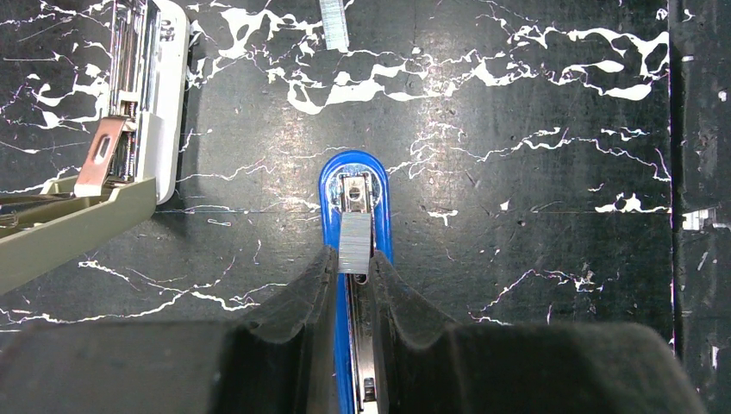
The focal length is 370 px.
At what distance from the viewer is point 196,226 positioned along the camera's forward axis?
7.81 inches

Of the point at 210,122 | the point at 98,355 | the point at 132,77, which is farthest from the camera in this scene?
the point at 210,122

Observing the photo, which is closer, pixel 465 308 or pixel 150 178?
pixel 150 178

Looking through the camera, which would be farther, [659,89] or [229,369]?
[659,89]

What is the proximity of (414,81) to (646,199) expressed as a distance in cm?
14.7

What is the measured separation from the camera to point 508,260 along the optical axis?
8.07 inches

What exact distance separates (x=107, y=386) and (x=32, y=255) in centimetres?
11.0

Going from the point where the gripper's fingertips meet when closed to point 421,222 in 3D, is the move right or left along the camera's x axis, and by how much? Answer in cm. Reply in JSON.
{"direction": "right", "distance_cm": 3.7}

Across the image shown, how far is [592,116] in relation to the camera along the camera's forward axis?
0.21 metres

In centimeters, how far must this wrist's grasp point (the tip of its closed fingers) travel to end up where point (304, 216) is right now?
5.9

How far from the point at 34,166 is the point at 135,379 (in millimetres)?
228

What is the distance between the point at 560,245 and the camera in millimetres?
206

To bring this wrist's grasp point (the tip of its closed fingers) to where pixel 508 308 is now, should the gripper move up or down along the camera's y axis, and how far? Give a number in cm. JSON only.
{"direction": "down", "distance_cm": 3.6}

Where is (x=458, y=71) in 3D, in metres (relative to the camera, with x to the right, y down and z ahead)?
(0.055, -0.077, 0.204)

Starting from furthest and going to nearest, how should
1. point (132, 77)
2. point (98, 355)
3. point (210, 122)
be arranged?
point (210, 122), point (132, 77), point (98, 355)

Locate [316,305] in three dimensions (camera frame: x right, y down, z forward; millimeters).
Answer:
(-10, 22, 88)

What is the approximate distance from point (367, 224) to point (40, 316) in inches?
7.25

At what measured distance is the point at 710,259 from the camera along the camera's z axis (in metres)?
0.21

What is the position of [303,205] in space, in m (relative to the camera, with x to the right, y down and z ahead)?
(-0.029, -0.003, 0.201)

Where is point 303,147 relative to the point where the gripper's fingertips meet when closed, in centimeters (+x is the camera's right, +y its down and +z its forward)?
(-2.7, -5.2, 5.1)

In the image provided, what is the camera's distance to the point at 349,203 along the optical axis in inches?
7.58

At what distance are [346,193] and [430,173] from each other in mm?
48

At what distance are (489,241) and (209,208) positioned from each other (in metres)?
0.15

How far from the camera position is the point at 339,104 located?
0.20m

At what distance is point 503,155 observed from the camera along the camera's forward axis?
205mm

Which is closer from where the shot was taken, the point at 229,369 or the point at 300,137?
the point at 229,369

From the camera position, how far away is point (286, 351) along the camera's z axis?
43 millimetres
